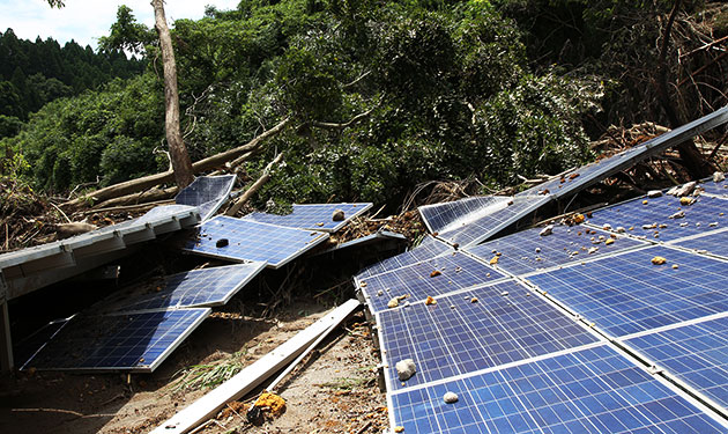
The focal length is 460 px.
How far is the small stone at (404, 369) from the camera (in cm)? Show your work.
Opposite edges: (405, 358), (405, 380)
Physical size: about 16.0 cm
Apparent size = 380 - 358 = 22 px
Depth = focal length * physical size / apparent size = 460 * 16.0 / 22 = 334.5 cm
